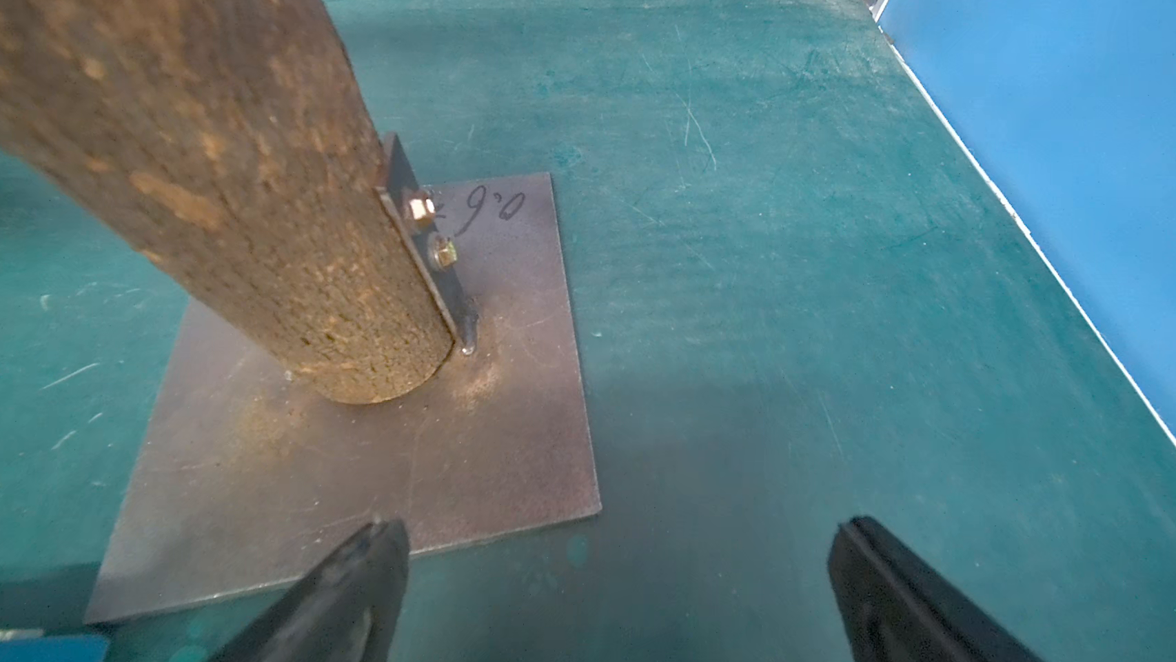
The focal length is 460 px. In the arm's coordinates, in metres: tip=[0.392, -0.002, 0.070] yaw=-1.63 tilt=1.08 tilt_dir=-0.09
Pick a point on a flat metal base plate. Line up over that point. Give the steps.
Flat metal base plate: at (378, 458)
Spot straight below the gripper: (596, 595)
Offset right in the picture ≈ -0.077 m
Offset up in the picture ≈ 0.037 m
Picture right, in the arm's axes = (cos(yaw), sin(yaw)) = (cos(-1.63), sin(-1.63)) = (-0.059, -0.998)
Picture up, in the arm's axes = (-sin(yaw), cos(yaw)) = (0.998, -0.059)
Move = offset right * picture right + offset up * picture up = -0.077 * (-0.059, -0.998) + 0.037 * (0.998, -0.059) = (0.041, 0.075) m
Goal = tip + move = (0.392, -0.002) + (0.041, 0.075) = (0.433, 0.073) m
Distance to move = sqrt(0.041^2 + 0.075^2) = 0.085 m
Lined up to begin with (within 0.02 m)? 0.085 >= 0.02, so no
